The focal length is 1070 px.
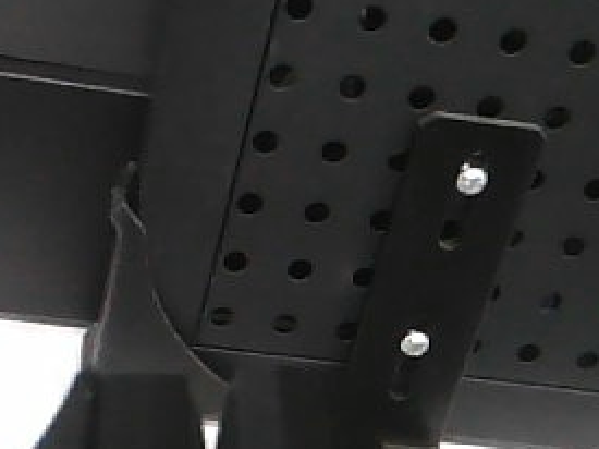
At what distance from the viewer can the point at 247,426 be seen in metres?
0.100

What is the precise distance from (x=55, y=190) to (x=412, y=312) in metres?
0.096

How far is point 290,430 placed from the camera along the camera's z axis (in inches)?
3.90

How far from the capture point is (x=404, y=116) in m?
0.243

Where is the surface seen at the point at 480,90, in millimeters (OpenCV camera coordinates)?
(40, -30, 242)

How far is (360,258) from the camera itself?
260 millimetres

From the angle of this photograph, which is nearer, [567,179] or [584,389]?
[567,179]

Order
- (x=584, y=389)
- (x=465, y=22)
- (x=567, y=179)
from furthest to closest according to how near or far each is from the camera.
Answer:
(x=584, y=389)
(x=567, y=179)
(x=465, y=22)

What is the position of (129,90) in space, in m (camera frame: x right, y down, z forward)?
(-0.042, -0.033, 0.265)

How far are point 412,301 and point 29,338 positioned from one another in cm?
10.5

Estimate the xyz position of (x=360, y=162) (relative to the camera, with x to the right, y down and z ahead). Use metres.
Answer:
(0.014, -0.014, 0.247)

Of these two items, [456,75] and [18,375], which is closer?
[456,75]

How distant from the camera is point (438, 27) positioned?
9.29 inches

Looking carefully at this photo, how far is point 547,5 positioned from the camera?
23.4cm

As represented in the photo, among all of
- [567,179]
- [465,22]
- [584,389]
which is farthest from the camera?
[584,389]

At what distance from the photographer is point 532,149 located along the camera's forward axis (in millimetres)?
248

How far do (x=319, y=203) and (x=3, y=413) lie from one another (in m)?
0.094

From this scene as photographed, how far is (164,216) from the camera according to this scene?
0.246 m

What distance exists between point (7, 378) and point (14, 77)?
0.078 meters

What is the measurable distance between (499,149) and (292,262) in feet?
0.182

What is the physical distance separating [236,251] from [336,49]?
5.6 cm

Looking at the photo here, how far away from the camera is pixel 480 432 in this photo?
29.5cm

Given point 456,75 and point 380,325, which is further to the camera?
point 380,325
